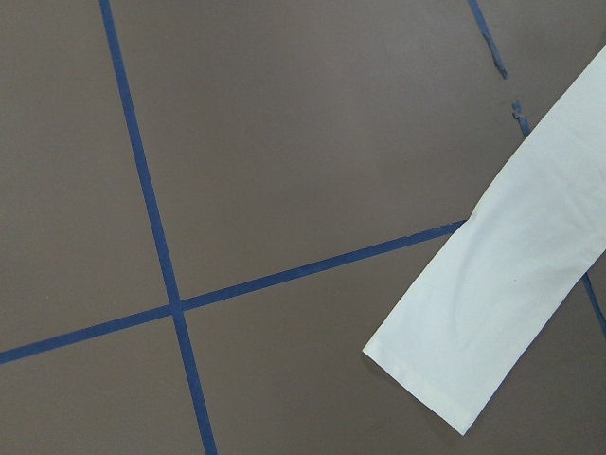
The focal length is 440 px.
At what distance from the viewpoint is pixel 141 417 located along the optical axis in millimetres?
383

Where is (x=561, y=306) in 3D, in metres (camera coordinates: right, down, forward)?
(0.259, 0.077, 0.442)

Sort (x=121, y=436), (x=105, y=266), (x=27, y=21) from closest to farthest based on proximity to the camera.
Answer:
(x=121, y=436) → (x=105, y=266) → (x=27, y=21)

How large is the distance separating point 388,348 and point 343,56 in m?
0.308

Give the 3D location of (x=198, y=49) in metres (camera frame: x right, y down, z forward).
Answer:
(-0.110, -0.189, 0.462)

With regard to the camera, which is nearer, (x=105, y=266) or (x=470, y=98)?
(x=105, y=266)

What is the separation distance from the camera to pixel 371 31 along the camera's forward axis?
48.7 cm

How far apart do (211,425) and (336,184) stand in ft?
0.830

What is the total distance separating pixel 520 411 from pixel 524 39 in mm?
405

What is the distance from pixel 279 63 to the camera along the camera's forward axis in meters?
0.468

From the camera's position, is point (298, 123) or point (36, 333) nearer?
point (36, 333)

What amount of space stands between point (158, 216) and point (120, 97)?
13.1 centimetres

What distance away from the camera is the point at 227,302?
1.348ft

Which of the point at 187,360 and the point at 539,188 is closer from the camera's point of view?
the point at 187,360

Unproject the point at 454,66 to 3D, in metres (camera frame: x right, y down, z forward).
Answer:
(0.167, -0.181, 0.488)

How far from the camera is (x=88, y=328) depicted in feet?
1.293

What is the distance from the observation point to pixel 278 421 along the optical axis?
0.394 m

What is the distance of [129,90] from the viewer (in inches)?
17.52

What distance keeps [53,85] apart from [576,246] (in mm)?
556

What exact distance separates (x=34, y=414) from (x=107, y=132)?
10.39 inches

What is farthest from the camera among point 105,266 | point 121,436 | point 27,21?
point 27,21

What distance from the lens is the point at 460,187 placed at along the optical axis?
1.505ft

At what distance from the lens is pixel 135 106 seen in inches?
17.40
